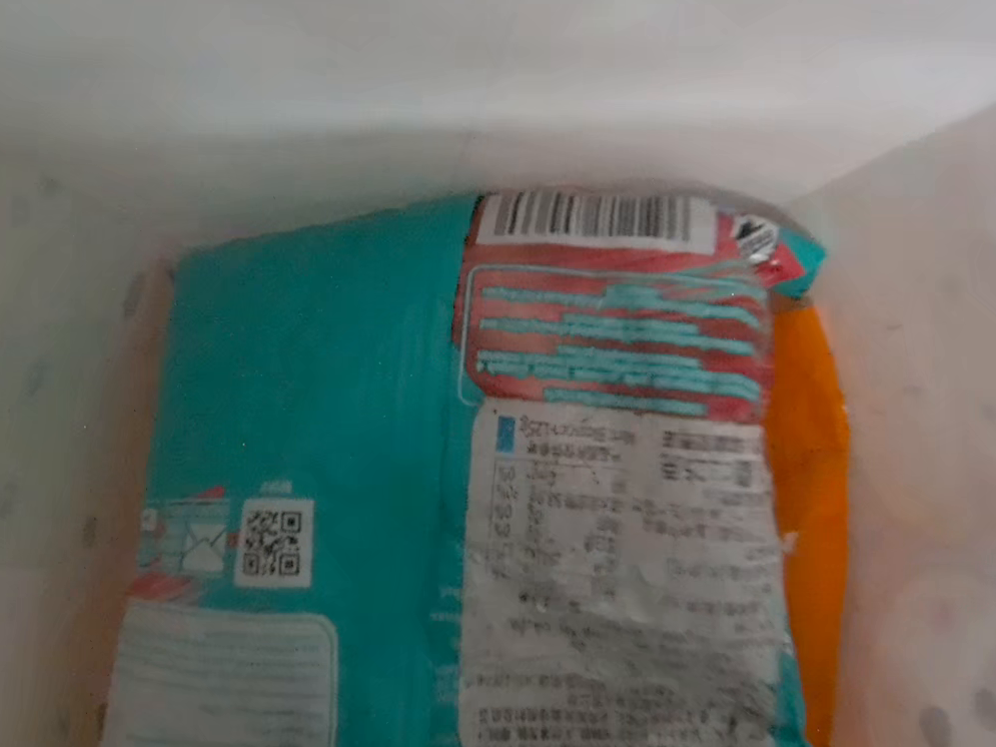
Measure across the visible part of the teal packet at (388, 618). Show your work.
Physical span ≈ 10.0 cm
Opposite edges: (125, 618), (785, 618)
Span in pixels = 785 - 125 = 660 px
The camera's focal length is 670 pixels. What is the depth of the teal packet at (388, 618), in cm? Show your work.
Depth = focal length * physical span / span in pixels = 670 * 10.0 / 660 = 10.2 cm
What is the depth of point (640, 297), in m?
0.10
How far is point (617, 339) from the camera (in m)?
0.10
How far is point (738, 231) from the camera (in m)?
0.10
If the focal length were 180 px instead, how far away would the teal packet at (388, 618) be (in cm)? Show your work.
Depth = focal length * physical span / span in pixels = 180 * 10.0 / 660 = 2.7 cm
